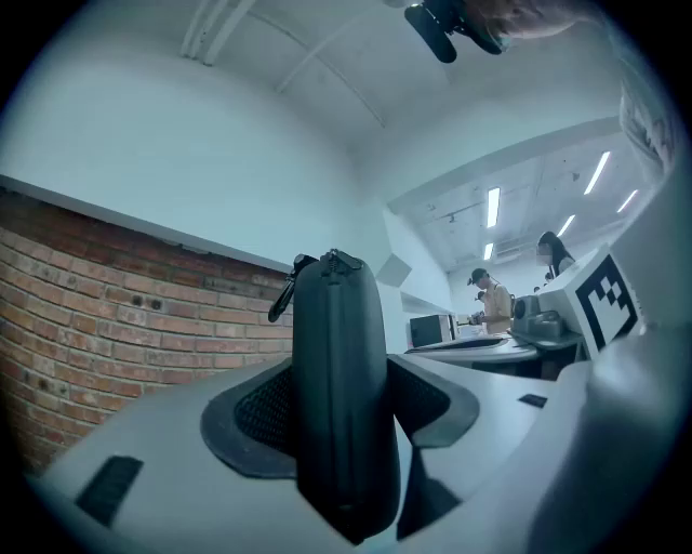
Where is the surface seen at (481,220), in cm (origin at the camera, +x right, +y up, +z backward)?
(234.1, 96.3, -218.1)

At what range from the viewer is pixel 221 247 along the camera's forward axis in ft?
1.591

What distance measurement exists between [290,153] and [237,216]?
2.031 feet

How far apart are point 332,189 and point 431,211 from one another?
176.6cm

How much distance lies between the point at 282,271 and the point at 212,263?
0.290 meters

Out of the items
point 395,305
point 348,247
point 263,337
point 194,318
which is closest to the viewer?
point 194,318

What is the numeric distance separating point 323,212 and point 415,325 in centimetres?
145.4

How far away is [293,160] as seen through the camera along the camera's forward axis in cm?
83.7

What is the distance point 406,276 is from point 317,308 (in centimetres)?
127.2

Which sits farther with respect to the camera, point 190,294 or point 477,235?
point 477,235

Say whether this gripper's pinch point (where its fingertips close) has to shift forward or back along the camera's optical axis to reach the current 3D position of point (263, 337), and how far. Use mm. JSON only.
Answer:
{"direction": "forward", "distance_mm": 496}

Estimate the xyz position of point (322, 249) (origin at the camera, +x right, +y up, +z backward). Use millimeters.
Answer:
(-106, 146, -846)

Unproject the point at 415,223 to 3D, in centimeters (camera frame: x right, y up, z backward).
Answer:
(113.6, 83.9, -235.2)

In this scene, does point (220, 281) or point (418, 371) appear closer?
point (418, 371)

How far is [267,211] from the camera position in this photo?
64.0 centimetres

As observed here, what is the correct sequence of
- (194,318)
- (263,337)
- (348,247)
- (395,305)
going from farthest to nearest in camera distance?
(395,305)
(348,247)
(263,337)
(194,318)

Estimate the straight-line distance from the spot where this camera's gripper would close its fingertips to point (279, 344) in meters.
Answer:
0.655

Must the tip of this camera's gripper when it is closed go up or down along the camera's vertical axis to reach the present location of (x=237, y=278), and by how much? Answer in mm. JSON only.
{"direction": "up", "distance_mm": 48}

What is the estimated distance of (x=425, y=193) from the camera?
1.094 meters

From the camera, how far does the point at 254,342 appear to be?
22.52 inches

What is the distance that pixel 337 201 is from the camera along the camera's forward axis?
1076 mm

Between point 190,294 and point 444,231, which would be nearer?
point 190,294

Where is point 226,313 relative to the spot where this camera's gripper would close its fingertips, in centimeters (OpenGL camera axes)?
(-43.6, -8.0, -41.0)

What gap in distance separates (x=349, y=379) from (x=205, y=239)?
60.1 cm

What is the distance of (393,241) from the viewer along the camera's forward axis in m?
1.070

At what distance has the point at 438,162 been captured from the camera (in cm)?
93.9

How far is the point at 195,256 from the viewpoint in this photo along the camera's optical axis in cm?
47.0
